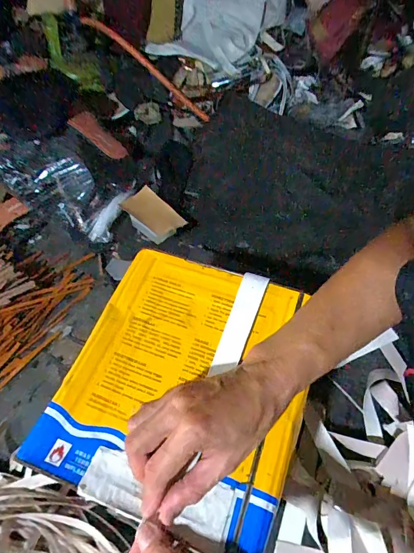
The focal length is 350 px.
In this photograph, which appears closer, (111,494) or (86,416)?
(111,494)

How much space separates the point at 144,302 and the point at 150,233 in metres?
0.421

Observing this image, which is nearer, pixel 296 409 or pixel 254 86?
pixel 296 409

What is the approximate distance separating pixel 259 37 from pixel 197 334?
3.769 feet

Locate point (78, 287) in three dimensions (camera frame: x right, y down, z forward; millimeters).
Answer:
(-269, 23, 744)

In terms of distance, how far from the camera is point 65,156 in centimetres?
81.7

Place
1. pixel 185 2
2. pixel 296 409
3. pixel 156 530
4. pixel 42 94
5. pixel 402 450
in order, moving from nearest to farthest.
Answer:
pixel 156 530 → pixel 296 409 → pixel 402 450 → pixel 42 94 → pixel 185 2

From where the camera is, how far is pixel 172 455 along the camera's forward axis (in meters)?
0.258

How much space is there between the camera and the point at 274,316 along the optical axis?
38.6cm

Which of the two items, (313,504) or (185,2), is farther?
(185,2)

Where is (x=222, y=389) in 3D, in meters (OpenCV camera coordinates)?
(0.013, 0.091, 0.286)

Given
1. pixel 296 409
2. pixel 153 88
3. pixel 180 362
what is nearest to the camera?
pixel 296 409

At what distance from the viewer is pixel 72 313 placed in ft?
2.342

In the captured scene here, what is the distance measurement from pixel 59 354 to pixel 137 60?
83.3 centimetres

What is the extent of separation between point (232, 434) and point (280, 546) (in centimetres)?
29.1

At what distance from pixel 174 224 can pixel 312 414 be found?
0.473m

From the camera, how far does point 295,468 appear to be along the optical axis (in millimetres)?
486

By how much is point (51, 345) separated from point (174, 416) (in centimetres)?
48.2

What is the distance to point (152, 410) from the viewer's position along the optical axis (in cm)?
28.6

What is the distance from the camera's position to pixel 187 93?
1.044 m

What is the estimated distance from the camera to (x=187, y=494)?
0.272 meters

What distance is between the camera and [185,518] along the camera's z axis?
0.285m

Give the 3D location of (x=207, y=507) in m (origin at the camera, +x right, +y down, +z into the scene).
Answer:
(0.000, 0.189, 0.291)
